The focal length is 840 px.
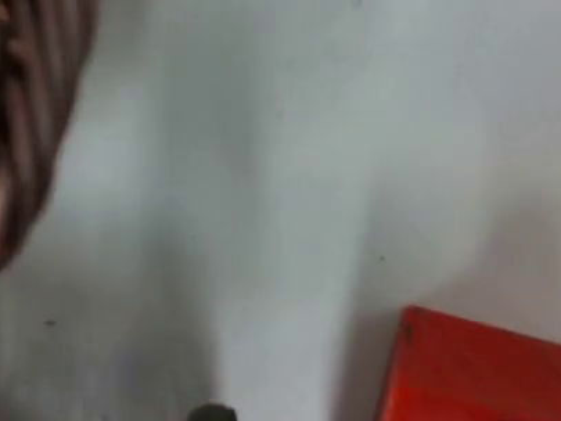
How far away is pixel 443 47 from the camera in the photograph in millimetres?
172

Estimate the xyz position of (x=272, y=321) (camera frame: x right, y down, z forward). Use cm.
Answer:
(-0.2, 2.5, 18.5)

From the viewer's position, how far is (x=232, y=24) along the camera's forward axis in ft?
0.589

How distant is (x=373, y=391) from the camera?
0.599 ft

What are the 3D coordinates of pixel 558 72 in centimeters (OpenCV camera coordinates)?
(5.5, -2.7, 16.9)

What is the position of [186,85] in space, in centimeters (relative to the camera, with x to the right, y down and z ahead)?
(-2.0, -2.7, 18.2)

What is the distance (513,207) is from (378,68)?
0.039 m

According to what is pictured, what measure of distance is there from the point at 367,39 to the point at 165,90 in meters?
0.045

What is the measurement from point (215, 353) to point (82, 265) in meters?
0.037

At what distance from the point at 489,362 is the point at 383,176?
45 millimetres

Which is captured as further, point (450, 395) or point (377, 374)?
point (377, 374)

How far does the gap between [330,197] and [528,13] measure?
0.053 meters

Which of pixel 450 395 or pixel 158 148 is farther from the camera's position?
pixel 158 148

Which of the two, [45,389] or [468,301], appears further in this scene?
[45,389]

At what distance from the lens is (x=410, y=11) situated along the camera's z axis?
17.3cm

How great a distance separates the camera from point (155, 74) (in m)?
0.183

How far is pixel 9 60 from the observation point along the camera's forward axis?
0.125 metres

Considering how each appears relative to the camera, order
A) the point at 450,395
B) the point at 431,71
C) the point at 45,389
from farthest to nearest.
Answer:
1. the point at 45,389
2. the point at 431,71
3. the point at 450,395

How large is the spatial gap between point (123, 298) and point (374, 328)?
57mm

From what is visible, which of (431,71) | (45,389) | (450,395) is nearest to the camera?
(450,395)

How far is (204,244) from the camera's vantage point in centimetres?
18.5

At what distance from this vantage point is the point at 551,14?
0.168 m

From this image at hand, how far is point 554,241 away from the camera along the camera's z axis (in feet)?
0.565
